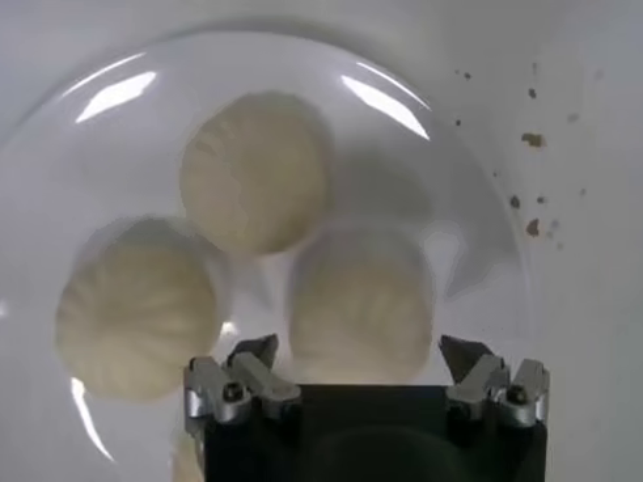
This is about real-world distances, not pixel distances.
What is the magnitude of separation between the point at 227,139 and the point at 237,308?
95mm

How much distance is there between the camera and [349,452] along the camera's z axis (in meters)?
0.128

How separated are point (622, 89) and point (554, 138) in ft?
0.183

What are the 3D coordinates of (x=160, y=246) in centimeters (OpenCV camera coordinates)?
(-9.0, 0.3, 24.4)

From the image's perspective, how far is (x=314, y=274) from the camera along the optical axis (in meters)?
0.247

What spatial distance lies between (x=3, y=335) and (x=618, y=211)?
36.7cm

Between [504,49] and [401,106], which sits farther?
[504,49]

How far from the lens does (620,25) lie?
0.263m

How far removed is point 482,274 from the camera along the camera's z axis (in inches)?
9.40

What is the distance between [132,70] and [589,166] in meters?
0.273

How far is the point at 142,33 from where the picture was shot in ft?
0.822

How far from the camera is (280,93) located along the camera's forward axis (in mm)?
231

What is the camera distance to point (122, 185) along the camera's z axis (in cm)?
23.9

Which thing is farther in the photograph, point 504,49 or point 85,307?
point 504,49

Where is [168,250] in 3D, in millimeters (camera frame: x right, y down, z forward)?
(-85, 5, 242)

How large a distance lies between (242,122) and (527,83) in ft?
0.579

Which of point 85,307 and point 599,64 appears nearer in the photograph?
point 85,307

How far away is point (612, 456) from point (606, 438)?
0.013 meters

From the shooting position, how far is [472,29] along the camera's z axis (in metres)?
0.259

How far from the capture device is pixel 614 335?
0.266 metres

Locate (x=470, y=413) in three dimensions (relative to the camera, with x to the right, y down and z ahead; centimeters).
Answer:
(5.1, 5.8, 14.3)
